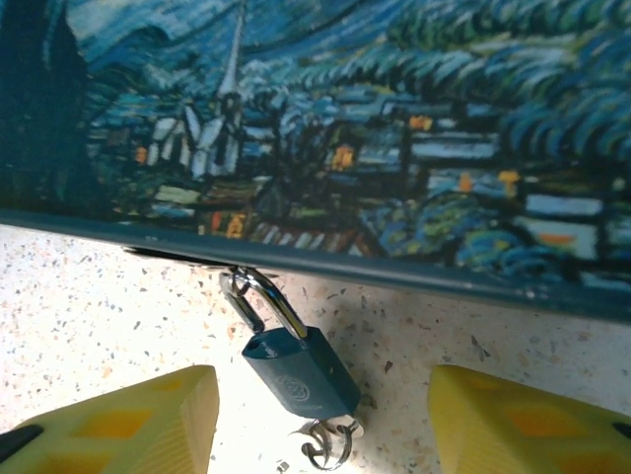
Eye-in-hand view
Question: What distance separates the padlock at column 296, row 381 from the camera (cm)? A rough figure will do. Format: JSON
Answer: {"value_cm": 10}

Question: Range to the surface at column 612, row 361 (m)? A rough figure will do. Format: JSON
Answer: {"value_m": 0.09}

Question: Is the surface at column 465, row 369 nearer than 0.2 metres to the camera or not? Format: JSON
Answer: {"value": true}

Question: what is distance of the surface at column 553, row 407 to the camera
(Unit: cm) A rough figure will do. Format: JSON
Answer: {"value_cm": 7}

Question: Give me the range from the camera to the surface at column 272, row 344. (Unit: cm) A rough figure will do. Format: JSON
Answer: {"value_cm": 10}

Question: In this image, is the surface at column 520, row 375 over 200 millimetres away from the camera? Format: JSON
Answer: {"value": false}

